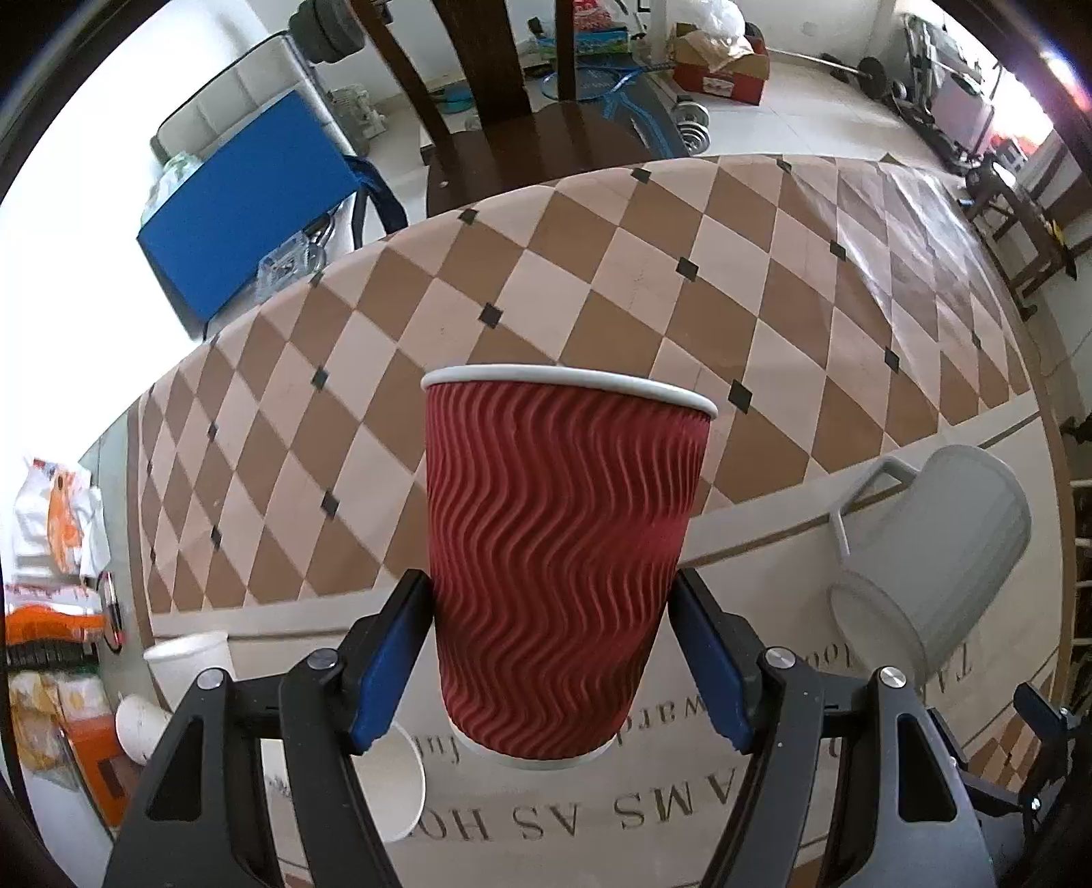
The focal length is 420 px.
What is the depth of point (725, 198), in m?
0.228
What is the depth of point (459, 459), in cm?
8.7
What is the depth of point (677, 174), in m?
0.234
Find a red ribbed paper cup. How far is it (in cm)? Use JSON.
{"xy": [563, 479], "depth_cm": 8.1}
